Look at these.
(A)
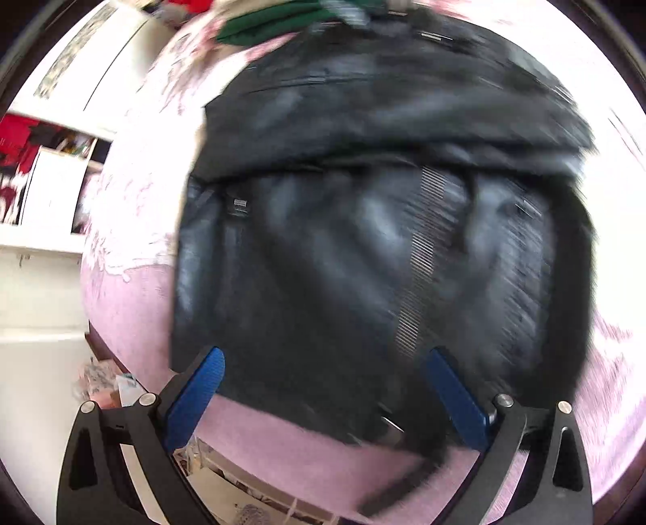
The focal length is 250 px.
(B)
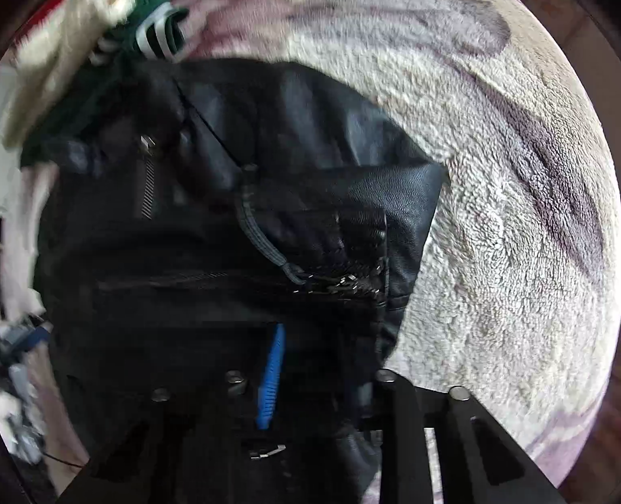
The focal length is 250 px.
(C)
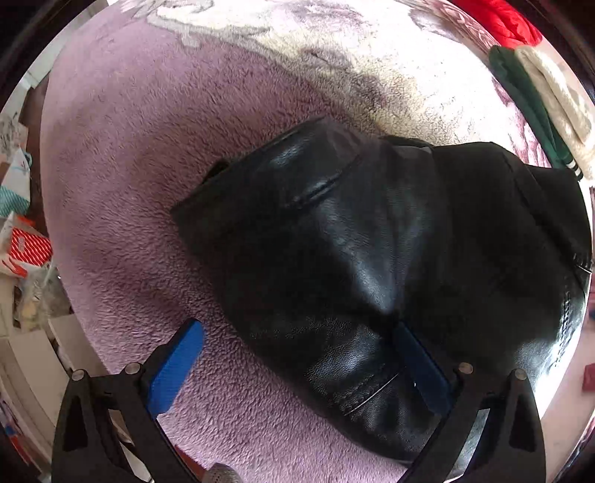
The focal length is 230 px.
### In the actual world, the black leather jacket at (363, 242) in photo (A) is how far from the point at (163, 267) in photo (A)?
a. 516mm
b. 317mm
b

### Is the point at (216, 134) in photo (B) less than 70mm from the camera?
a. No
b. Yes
a

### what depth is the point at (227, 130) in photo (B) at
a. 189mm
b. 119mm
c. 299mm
b

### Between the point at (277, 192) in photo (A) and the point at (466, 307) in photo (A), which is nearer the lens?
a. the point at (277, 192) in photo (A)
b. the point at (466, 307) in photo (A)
b

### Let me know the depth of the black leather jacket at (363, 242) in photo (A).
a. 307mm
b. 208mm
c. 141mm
b

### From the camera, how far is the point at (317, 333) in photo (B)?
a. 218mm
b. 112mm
b

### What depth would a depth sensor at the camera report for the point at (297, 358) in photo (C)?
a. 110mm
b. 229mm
a

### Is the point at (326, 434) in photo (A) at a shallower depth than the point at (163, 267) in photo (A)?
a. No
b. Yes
b

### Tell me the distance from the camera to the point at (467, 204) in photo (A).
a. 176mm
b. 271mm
a

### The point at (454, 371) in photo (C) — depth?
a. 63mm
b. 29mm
a

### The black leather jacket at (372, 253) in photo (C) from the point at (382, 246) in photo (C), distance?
9mm

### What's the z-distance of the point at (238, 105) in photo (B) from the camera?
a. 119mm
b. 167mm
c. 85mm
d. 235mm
a

